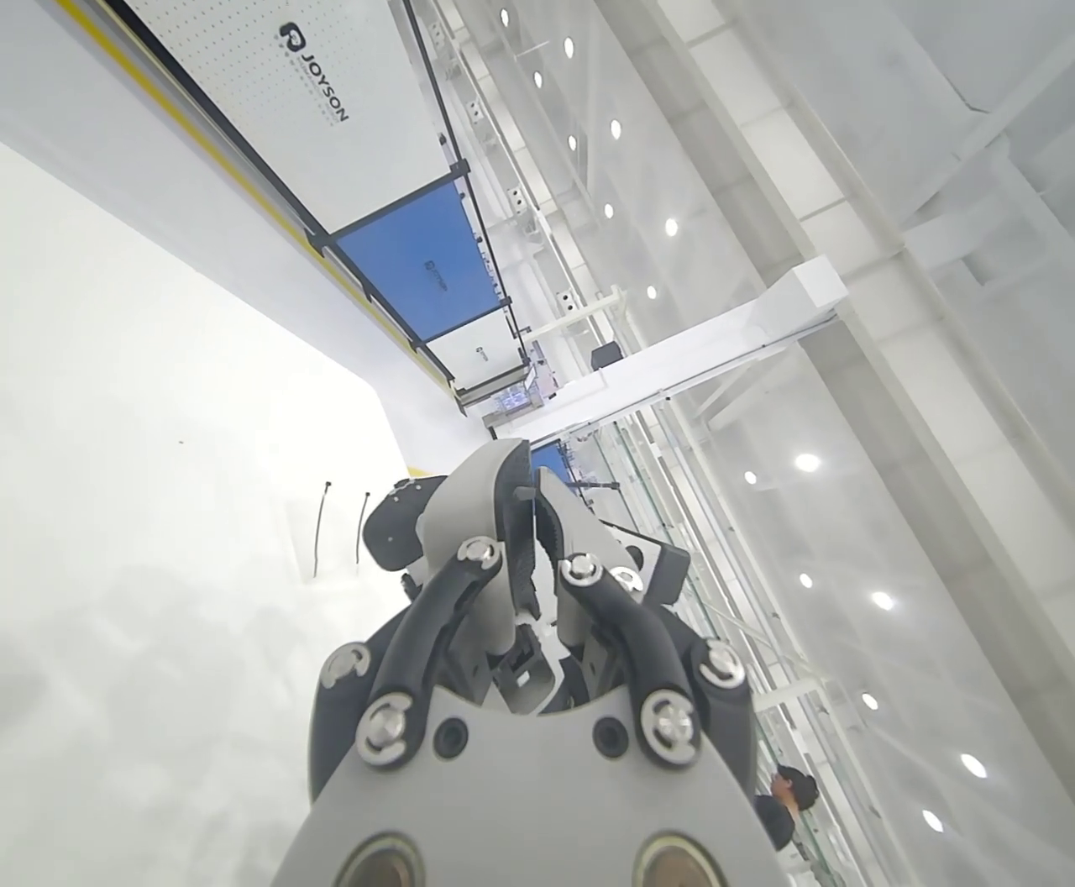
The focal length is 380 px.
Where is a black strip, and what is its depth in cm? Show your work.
Pixel: (460, 167)
Edges: (336, 240), (468, 164)
Apparent span = sqrt((468 - 336)^2 + (240 - 164)^2) = 152 px
Actual span ≈ 79.9 cm
Depth = focal length * actual span / apparent span = 380 * 79.9 / 152 = 199.8 cm
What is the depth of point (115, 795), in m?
0.18
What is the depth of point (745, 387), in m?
3.75
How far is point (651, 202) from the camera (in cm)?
386.6
